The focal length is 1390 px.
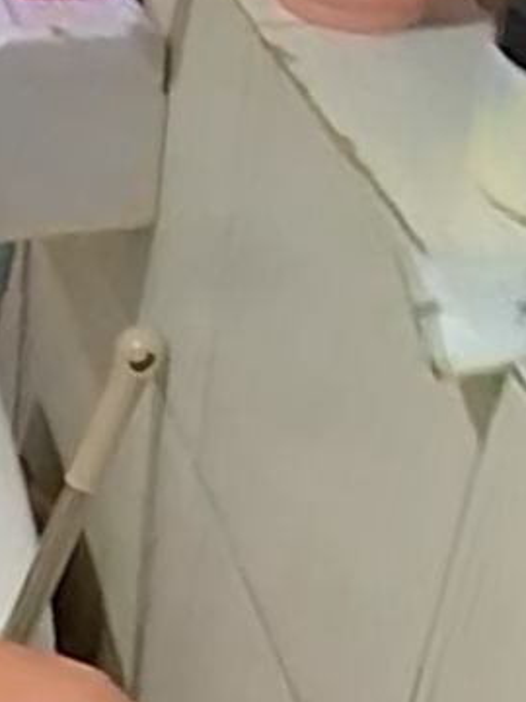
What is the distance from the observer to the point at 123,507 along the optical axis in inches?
33.88

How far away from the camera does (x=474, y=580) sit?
0.499 meters

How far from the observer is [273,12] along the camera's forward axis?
2.013ft

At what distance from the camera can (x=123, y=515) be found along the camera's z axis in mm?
864

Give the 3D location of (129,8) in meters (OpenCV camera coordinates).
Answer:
(-0.070, -0.180, 0.730)

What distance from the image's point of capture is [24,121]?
0.718 meters

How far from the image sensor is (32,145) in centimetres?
72.7

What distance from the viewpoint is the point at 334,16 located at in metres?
0.609

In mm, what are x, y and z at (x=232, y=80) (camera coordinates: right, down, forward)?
(-15, -134, 691)

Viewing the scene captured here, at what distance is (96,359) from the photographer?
102.0cm

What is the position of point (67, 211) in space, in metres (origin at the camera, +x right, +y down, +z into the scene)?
(-0.106, -0.076, 0.752)

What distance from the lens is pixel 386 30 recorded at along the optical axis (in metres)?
0.607
